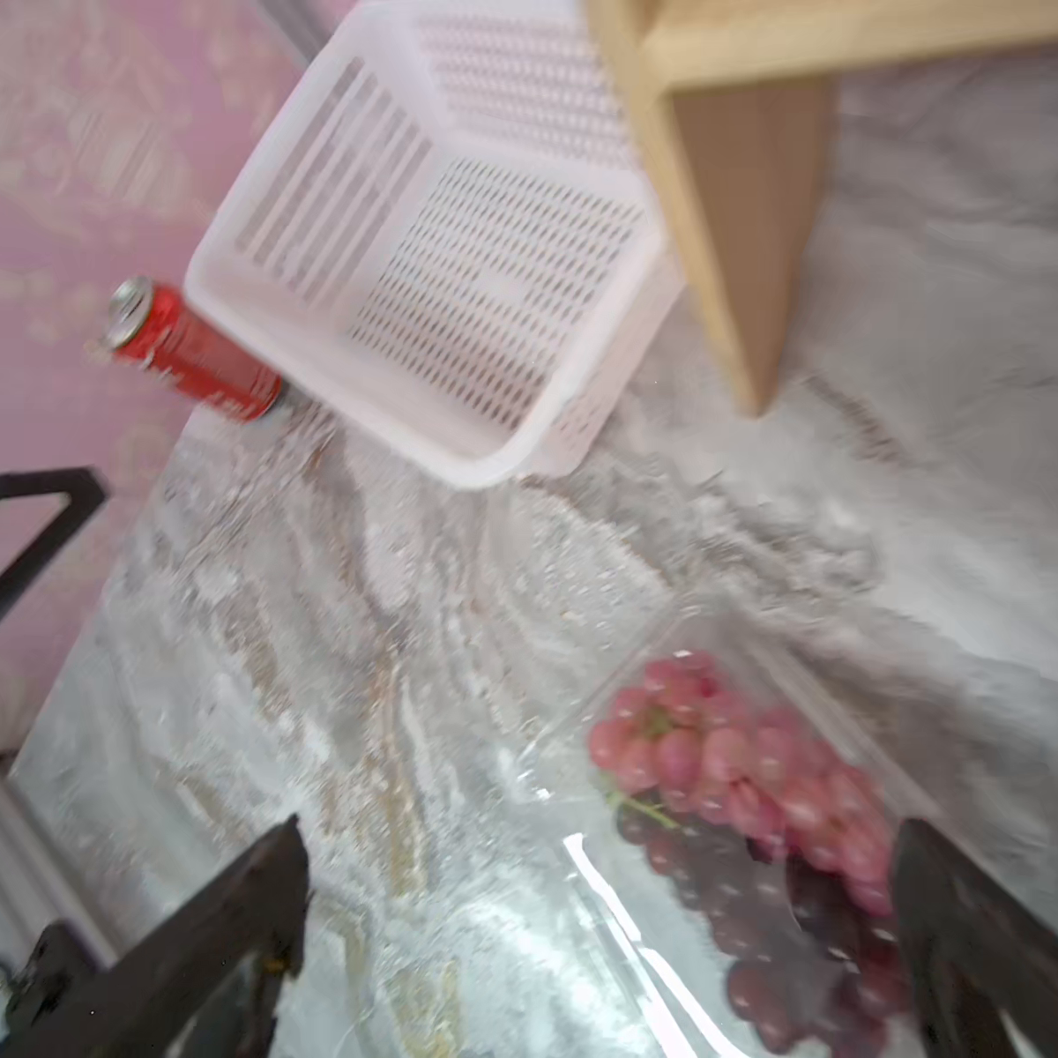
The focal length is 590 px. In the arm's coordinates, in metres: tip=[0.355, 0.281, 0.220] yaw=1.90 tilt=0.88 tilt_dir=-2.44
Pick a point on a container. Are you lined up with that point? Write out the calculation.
Container: at (743, 927)
Going straight down, the gripper lands at: (751, 795)
Offset right in the picture ≈ -0.009 m
Offset up in the picture ≈ -0.044 m
Picture right, in the arm's axes = (cos(yaw), sin(yaw)) = (cos(1.90), sin(1.90)) = (-0.323, 0.946)
Picture up, in the arm's axes = (-sin(yaw), cos(yaw)) = (-0.946, -0.323)
Move = offset right × picture right + offset up × picture up = -0.009 × (-0.323, 0.946) + (-0.044) × (-0.946, -0.323) = (0.045, 0.006) m
New position = tip + move = (0.355, 0.281) + (0.045, 0.006) = (0.400, 0.287) m
Distance to move = √(0.045² + 0.006²) = 0.045 m
Lined up (within 0.02 m)? 0.045 ≥ 0.02, so no
